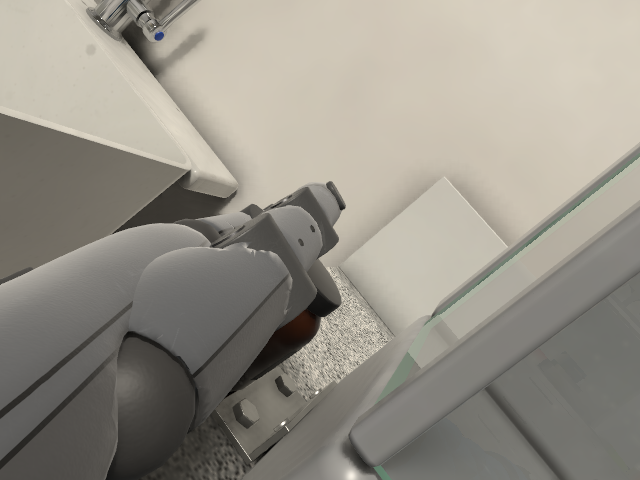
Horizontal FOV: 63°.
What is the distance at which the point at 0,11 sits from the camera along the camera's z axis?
658mm

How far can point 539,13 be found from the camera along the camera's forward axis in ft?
1.973

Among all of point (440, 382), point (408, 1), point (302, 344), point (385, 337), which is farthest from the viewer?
point (408, 1)

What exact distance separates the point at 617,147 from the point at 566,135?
0.177ft

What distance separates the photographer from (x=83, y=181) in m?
0.458

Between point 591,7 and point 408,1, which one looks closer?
point 591,7

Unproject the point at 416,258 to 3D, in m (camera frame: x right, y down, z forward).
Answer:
(0.109, 0.021, 0.591)

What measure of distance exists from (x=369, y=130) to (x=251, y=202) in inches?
7.10

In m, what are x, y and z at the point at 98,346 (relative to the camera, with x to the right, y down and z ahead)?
(-0.032, 0.015, 0.076)

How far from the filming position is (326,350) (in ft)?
1.257

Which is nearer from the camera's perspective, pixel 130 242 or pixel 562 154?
pixel 130 242

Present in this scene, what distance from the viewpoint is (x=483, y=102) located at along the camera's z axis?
61.6cm

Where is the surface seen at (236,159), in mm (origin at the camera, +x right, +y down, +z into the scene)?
(-112, -108, 700)

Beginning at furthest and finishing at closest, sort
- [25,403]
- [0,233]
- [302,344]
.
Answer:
[0,233], [302,344], [25,403]

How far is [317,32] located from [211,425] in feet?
1.892

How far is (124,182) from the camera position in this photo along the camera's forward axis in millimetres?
502

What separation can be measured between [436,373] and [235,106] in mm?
662

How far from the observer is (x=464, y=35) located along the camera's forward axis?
62.4 centimetres

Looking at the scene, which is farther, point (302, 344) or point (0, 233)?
point (0, 233)

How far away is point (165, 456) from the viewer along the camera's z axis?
0.084 m

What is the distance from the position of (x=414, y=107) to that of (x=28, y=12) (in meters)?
0.492

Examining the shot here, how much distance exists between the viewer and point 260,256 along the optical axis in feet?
0.370

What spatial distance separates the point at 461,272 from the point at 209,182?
30.9cm
